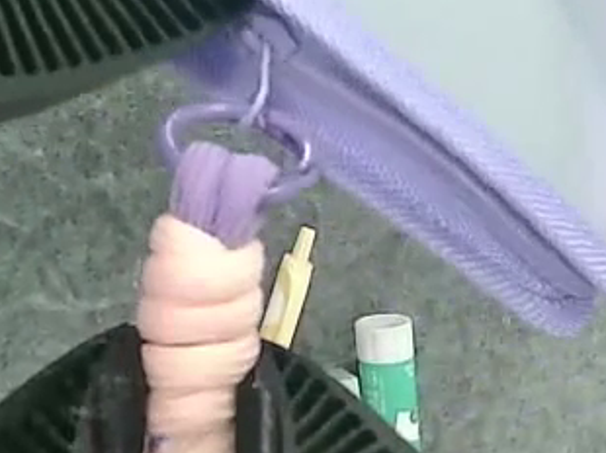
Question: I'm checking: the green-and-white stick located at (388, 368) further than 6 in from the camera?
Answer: Yes.

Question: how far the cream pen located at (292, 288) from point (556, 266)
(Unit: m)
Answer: I get 0.127 m.

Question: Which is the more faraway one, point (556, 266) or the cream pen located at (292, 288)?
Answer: The cream pen located at (292, 288) is further away.

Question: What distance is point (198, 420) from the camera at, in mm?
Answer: Approximately 119 mm.

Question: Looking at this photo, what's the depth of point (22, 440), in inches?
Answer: That's 4.0 in.

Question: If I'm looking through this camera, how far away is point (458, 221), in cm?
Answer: Maybe 17.2 cm.

